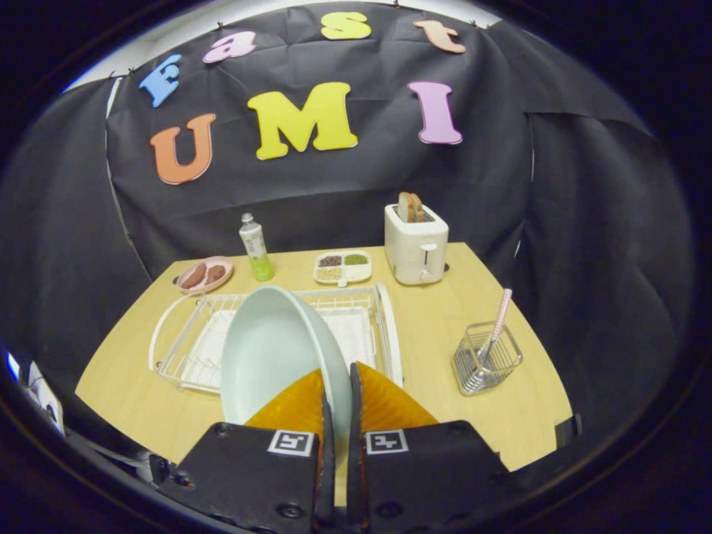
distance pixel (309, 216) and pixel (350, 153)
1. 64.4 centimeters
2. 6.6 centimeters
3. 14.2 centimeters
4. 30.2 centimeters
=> 4
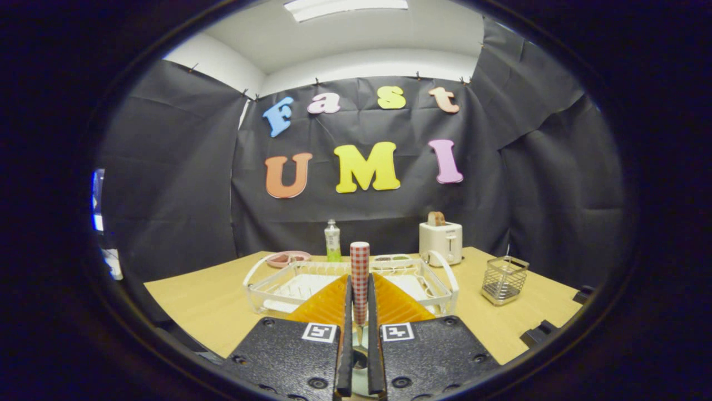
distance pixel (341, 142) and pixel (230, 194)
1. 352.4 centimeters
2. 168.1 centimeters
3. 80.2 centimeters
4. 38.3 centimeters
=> 3
